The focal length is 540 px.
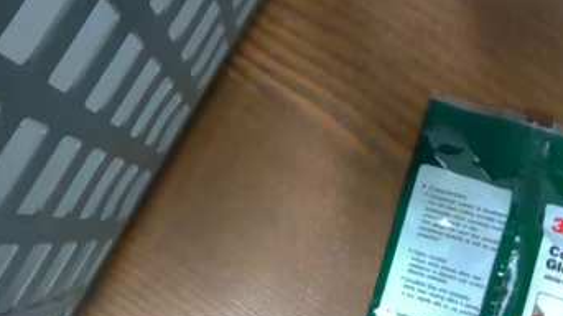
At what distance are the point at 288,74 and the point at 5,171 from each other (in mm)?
193

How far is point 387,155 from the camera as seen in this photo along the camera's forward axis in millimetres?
298

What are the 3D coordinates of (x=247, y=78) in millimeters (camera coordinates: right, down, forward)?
(-19, -46, 314)

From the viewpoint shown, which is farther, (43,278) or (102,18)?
(43,278)

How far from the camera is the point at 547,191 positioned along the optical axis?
274mm

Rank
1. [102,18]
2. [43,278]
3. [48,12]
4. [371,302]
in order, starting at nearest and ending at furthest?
[48,12] → [102,18] → [43,278] → [371,302]

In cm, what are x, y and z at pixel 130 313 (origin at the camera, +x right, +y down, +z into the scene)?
(-8.2, 8.5, 29.5)

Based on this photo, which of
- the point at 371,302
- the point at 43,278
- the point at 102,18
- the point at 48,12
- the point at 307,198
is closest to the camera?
the point at 48,12

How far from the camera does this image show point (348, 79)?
30.8cm

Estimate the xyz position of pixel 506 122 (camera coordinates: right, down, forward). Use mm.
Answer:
(126, -20, 291)

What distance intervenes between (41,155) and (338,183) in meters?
0.174

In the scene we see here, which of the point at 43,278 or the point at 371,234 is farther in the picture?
the point at 371,234

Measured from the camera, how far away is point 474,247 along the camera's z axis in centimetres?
27.0

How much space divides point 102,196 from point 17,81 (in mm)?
92

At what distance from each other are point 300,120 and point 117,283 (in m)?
0.136

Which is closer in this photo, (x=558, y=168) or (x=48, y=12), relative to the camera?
(x=48, y=12)

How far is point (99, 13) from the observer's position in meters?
0.145

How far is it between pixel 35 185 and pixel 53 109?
0.026 meters

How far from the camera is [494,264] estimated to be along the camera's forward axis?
10.49 inches

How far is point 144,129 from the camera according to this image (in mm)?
218

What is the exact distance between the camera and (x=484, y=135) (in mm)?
289

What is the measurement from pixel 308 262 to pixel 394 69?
0.120 meters

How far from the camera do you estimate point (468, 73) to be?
30.2cm
